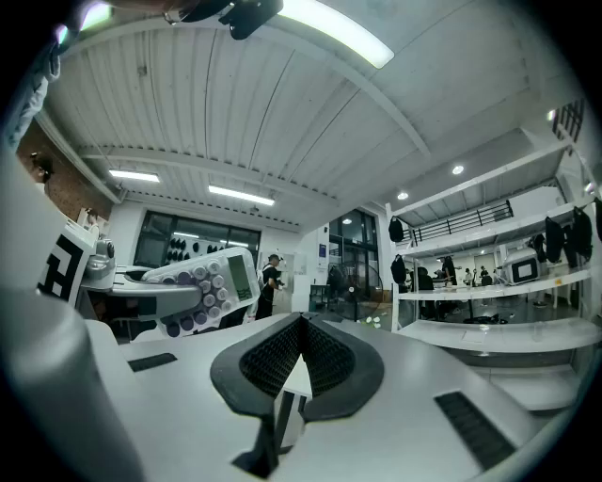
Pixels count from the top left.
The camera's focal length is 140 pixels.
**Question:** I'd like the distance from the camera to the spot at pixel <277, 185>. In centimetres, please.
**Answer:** 234.4 centimetres

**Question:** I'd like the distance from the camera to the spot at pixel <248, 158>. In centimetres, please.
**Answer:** 193.9 centimetres

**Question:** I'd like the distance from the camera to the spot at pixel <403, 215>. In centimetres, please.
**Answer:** 133.1 centimetres

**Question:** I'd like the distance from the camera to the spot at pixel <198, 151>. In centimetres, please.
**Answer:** 167.7 centimetres

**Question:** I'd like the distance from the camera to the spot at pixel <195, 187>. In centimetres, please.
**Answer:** 259.2 centimetres

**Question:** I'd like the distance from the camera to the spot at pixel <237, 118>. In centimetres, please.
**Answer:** 127.9 centimetres

